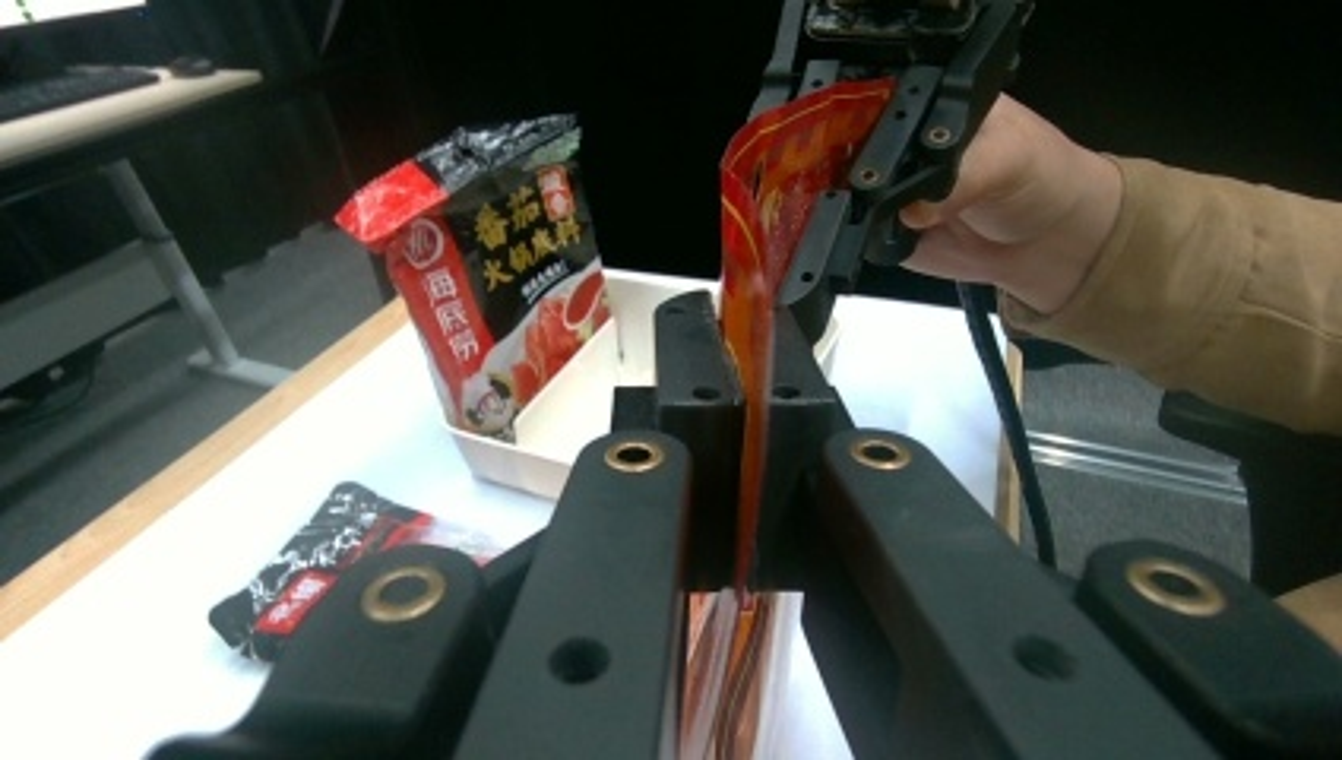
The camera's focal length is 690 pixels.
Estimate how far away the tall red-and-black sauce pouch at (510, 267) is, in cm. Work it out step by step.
Physical size ≈ 15.2 cm
Edges: (440, 144), (563, 361)
Size in the image = √((563 − 440)² + (361 − 144)²) = 249 px
Distance from the camera = focal length × physical size ÷ size in the image = 690 × 15.2 ÷ 249 = 42.1 cm
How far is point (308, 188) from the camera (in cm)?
244.8
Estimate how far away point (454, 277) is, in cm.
39.1
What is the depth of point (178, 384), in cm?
181.1
